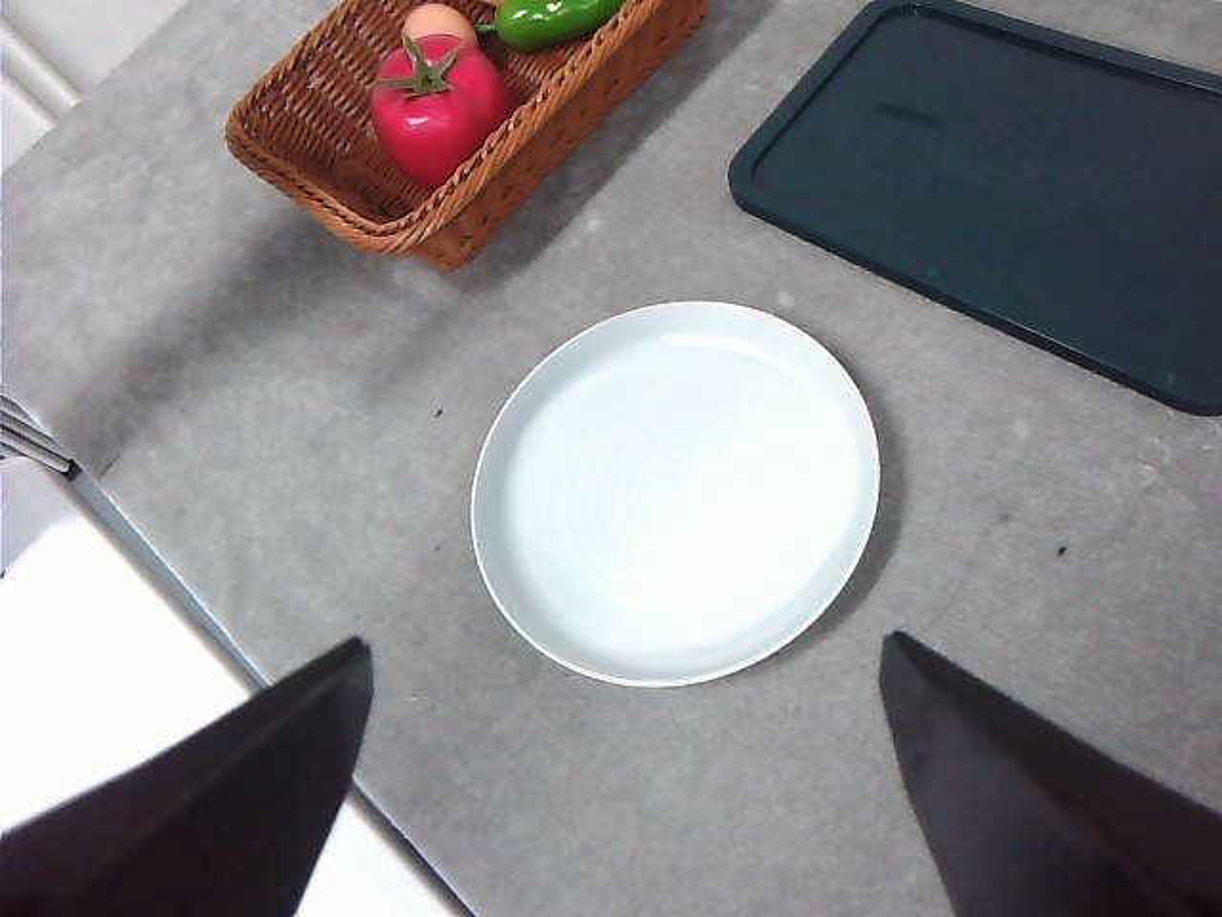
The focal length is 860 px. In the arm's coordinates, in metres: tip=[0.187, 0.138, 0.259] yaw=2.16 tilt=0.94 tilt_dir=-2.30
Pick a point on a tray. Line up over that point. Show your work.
Tray: pixel (1012, 182)
Spot straight below the gripper: (823, 849)
Gap right in the image ≈ 0.121 m
Gap up in the image ≈ 0.287 m
Image right, in the arm's axes = (cos(yaw), sin(yaw)) = (cos(2.16), sin(2.16)) = (-0.556, 0.831)
Image up, in the arm's axes = (-sin(yaw), cos(yaw)) = (-0.831, -0.556)
Move = gap right * image right + gap up * image up = 0.121 * (-0.556, 0.831) + 0.287 * (-0.831, -0.556) = (-0.306, -0.059) m
New position = tip + move = (0.187, 0.138) + (-0.306, -0.059) = (-0.119, 0.079) m
Distance to move = sqrt((-0.306)^2 + (-0.059)^2) = 0.312 m
Lined up before the move (within 0.02 m)? 0.312 >= 0.02, so no
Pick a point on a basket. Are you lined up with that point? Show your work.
Basket: pixel (478, 182)
Spot straight below the gripper: (823, 849)
Gap right in the image ≈ -0.133 m
Gap up in the image ≈ 0.305 m
Image right, in the arm's axes = (cos(yaw), sin(yaw)) = (cos(2.16), sin(2.16)) = (-0.556, 0.831)
Image up, in the arm's axes = (-sin(yaw), cos(yaw)) = (-0.831, -0.556)
Move = gap right * image right + gap up * image up = -0.133 * (-0.556, 0.831) + 0.305 * (-0.831, -0.556) = (-0.180, -0.280) m
New position = tip + move = (0.187, 0.138) + (-0.180, -0.280) = (0.007, -0.142) m
Distance to move = sqrt((-0.180)^2 + (-0.280)^2) = 0.333 m
Lined up (within 0.02 m)? 0.333 >= 0.02, so no
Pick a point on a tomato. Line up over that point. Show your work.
Tomato: pixel (440, 106)
Spot straight below the gripper: (823, 849)
Gap right in the image ≈ -0.158 m
Gap up in the image ≈ 0.363 m
Image right, in the arm's axes = (cos(yaw), sin(yaw)) = (cos(2.16), sin(2.16)) = (-0.556, 0.831)
Image up, in the arm's axes = (-sin(yaw), cos(yaw)) = (-0.831, -0.556)
Move = gap right * image right + gap up * image up = -0.158 * (-0.556, 0.831) + 0.363 * (-0.831, -0.556) = (-0.214, -0.333) m
New position = tip + move = (0.187, 0.138) + (-0.214, -0.333) = (-0.027, -0.195) m
Distance to move = sqrt((-0.214)^2 + (-0.333)^2) = 0.396 m
Lined up before the move (within 0.02 m)? 0.396 >= 0.02, so no
